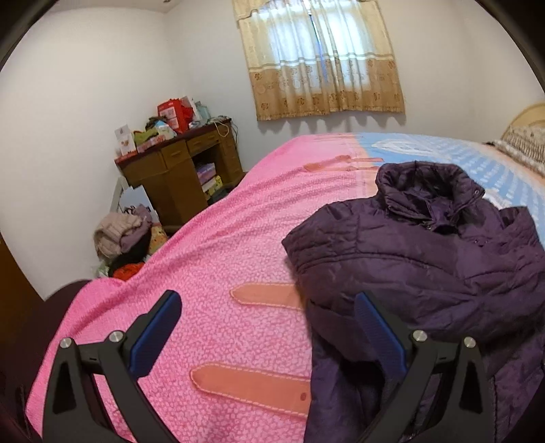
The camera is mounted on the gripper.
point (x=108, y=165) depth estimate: 1.228 m
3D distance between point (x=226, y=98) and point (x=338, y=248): 2.209 m
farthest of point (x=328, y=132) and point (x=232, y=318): point (x=328, y=132)
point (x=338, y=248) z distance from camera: 0.180 m
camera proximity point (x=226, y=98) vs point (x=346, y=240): point (x=346, y=240)
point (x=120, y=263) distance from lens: 1.168 m
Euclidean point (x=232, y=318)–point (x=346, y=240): 0.149 m
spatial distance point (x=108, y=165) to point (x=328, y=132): 1.943 m
